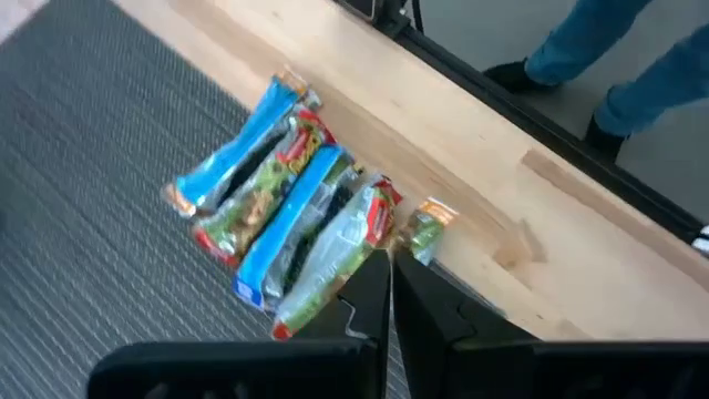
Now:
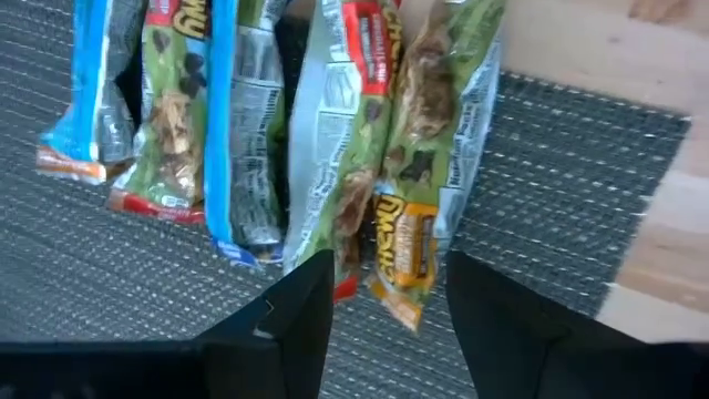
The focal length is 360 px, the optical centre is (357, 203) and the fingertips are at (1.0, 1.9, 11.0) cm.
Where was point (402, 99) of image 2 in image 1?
[382, 249]
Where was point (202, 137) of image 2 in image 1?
[266, 221]
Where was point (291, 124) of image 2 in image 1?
[318, 236]
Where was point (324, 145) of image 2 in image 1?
[331, 254]
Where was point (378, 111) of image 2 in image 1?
[368, 250]
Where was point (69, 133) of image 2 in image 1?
[193, 183]
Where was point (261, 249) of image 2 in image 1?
[267, 297]
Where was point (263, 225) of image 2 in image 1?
[276, 283]
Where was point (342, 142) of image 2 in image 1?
[342, 256]
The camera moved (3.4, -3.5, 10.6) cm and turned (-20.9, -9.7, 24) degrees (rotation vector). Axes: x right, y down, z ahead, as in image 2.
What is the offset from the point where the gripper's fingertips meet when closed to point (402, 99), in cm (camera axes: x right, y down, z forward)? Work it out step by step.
In image 1: (382, 249)
Lens distortion: small
Corrected for the turn = (382, 249) rotated by (20.9, 9.7, -24) degrees = (434, 90)
Parallax in x = 434 - 402 = 32 px
Pixels from centre = 434 - 357 = 77 px
Depth = (focal length * move right - pixels from centre * move ahead) / parallax = (360 * 3.4 - 77 * 10.6) / 32 = (1224 - 816.2) / 32 = 407.8 / 32 = 12.7 cm
Right of the camera = (x - centre x) * depth / focal length = (402 - 357) * 12.7 / 360 = 1.6 cm
Down from the camera = (y - centre y) * depth / focal length = (99 - 203) * 12.7 / 360 = -3.7 cm
From the fingertips = (right, down, depth) - fingertips = (1.6, -3.7, 12.7) - (1.0, 1.9, 11.0) = (0.6, -5.6, 1.7) cm
Is that point where the fingertips would close? no
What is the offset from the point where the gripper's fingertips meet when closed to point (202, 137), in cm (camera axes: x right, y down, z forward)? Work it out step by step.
In image 1: (266, 221)
Lens distortion: small
Corrected for the turn = (266, 221) rotated by (20.9, 9.7, -24) degrees = (313, 115)
Parallax in x = 313 - 202 = 111 px
Pixels from centre = 313 - 357 = -44 px
Depth = (focal length * move right - pixels from centre * move ahead) / parallax = (360 * 3.4 - (-44) * 10.6) / 111 = (1224 - (-466.4)) / 111 = 1690.4 / 111 = 15.2 cm
Right of the camera = (x - centre x) * depth / focal length = (202 - 357) * 15.2 / 360 = -6.5 cm
Down from the camera = (y - centre y) * depth / focal length = (137 - 203) * 15.2 / 360 = -2.8 cm
From the fingertips = (right, down, depth) - fingertips = (-6.5, -2.8, 15.2) - (1.0, 1.9, 11.0) = (-7.5, -4.7, 4.2) cm
Is that point where the fingertips would close? no
